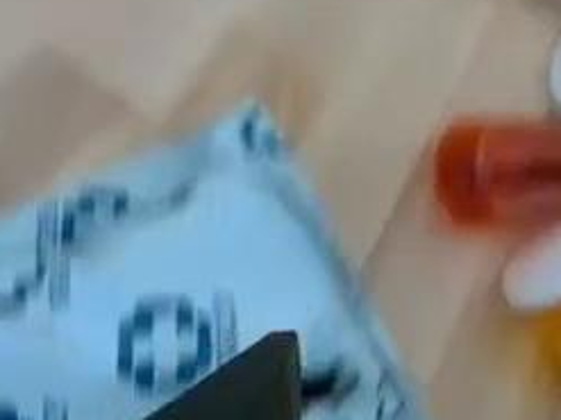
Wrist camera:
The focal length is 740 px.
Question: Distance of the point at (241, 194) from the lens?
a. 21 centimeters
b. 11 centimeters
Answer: a. 21 centimeters

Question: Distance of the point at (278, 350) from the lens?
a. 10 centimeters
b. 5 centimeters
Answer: a. 10 centimeters

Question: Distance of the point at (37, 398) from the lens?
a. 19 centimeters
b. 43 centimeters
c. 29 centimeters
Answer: a. 19 centimeters

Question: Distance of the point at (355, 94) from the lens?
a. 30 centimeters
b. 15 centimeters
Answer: a. 30 centimeters

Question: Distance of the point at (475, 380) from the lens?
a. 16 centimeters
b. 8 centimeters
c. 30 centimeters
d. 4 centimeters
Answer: c. 30 centimeters

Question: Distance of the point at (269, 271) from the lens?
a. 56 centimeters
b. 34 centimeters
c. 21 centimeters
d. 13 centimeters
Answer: c. 21 centimeters

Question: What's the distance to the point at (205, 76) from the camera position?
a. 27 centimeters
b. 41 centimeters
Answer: a. 27 centimeters

